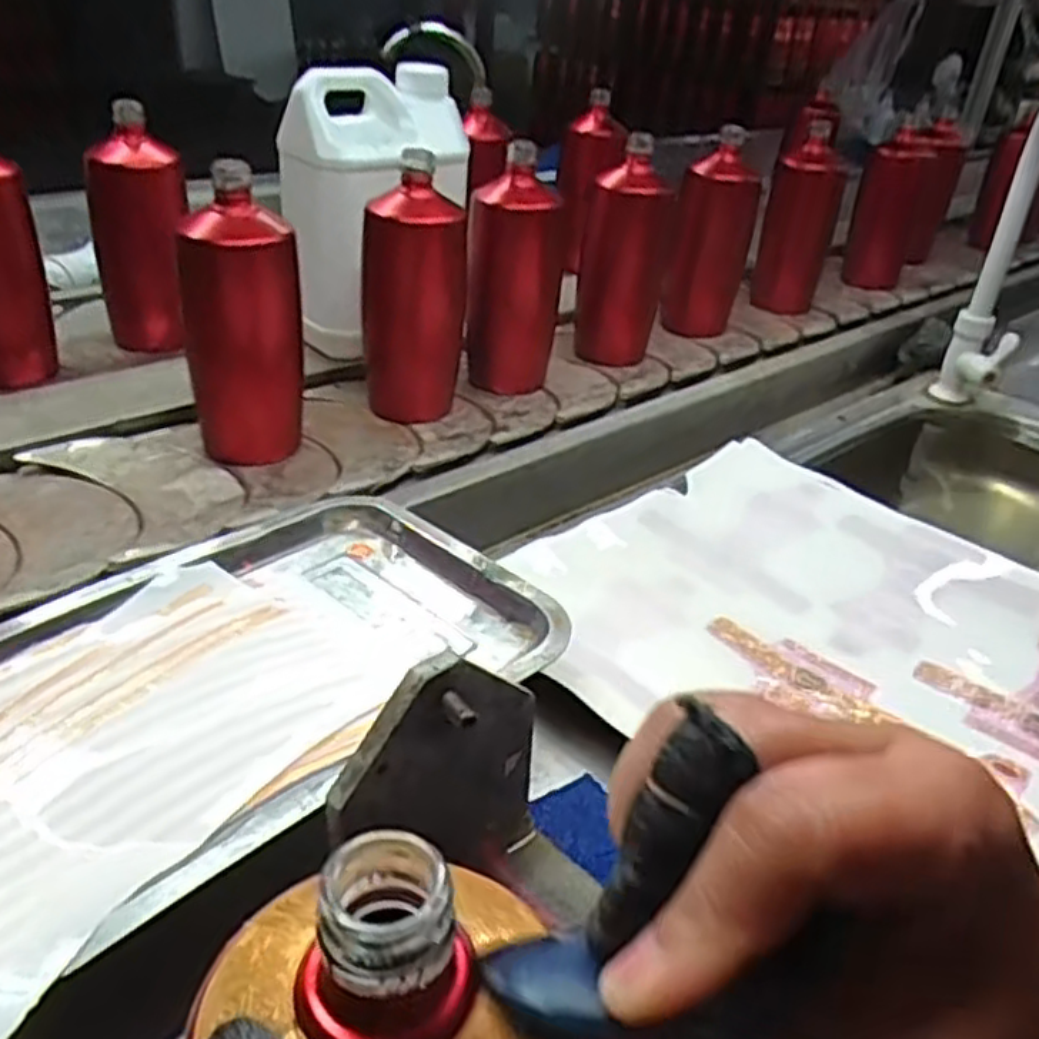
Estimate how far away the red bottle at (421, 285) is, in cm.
74.4
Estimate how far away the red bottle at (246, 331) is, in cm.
66.1
